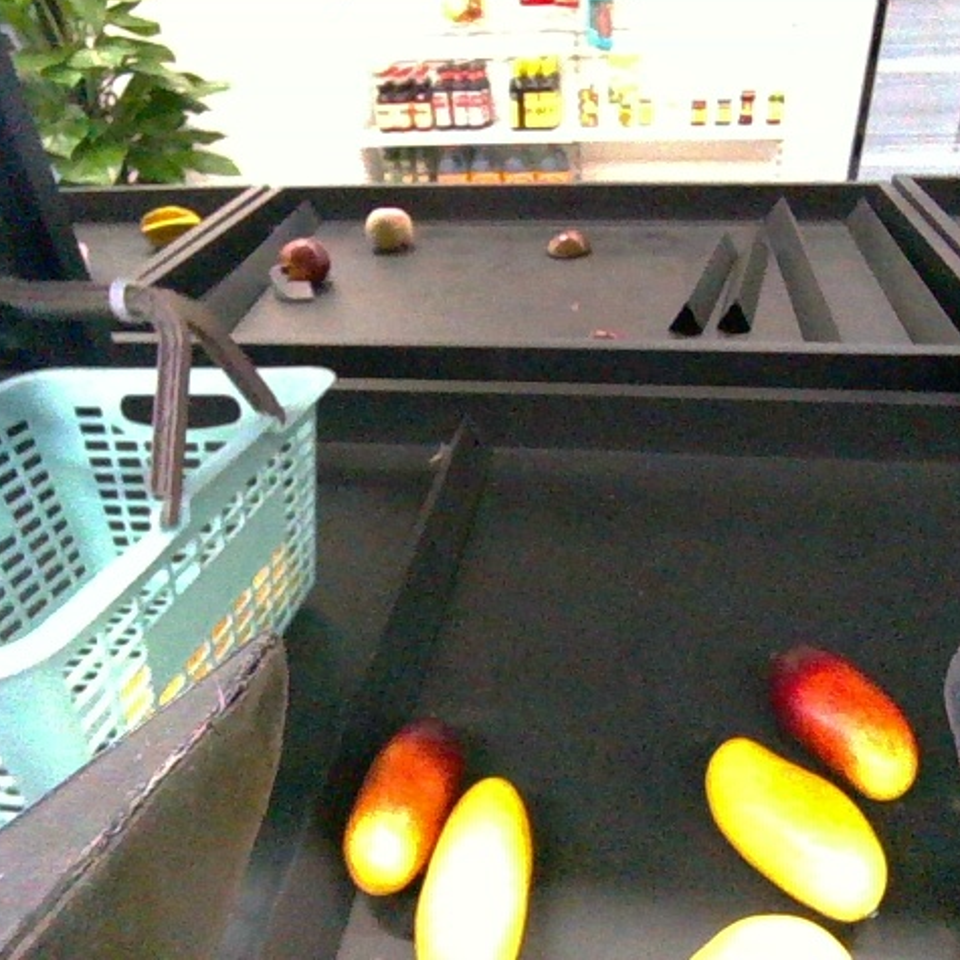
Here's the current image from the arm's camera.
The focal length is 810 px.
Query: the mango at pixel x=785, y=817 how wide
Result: 2.7 in
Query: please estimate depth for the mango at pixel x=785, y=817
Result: 18.3 in
